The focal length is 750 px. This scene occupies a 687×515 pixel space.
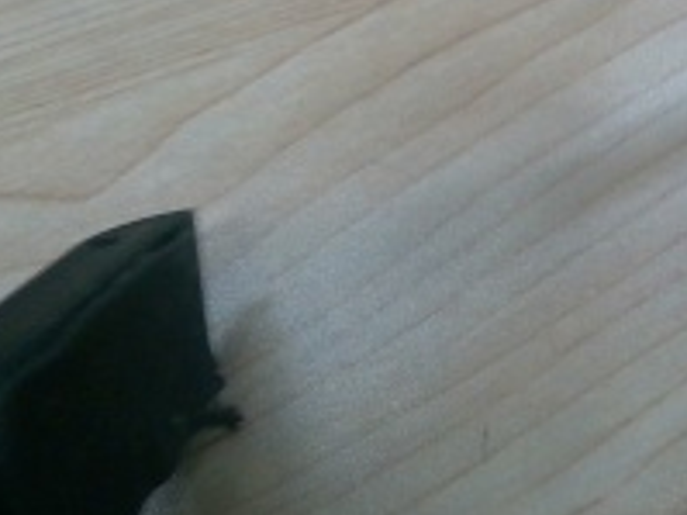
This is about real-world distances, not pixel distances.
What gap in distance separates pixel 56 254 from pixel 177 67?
34mm

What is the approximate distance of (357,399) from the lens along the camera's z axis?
98 mm

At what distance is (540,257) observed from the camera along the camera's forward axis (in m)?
0.10

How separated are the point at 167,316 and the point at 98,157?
0.150 feet

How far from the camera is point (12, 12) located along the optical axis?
0.438 feet

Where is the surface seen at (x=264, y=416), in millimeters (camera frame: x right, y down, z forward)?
(-9, 20, 100)

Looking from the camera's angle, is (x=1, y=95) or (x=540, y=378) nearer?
(x=540, y=378)

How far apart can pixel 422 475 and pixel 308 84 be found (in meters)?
0.06

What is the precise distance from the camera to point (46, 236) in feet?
0.38

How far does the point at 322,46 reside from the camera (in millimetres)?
121

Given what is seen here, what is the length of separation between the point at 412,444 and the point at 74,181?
63 millimetres

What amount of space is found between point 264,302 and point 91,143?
38 millimetres

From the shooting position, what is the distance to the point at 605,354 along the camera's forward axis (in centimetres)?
9.5

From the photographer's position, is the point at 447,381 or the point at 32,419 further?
the point at 447,381

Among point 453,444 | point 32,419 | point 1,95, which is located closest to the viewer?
point 32,419

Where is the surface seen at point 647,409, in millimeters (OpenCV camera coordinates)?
(39, 19, 91)

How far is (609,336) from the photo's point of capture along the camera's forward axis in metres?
0.10

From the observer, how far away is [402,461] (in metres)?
0.09

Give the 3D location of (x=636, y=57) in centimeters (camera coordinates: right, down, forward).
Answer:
(4.6, -3.2, 11.1)

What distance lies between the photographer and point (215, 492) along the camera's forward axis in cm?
9.7

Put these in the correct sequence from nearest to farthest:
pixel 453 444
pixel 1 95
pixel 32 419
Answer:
pixel 32 419 < pixel 453 444 < pixel 1 95

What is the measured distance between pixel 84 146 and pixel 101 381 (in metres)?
0.06

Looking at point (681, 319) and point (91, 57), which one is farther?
point (91, 57)
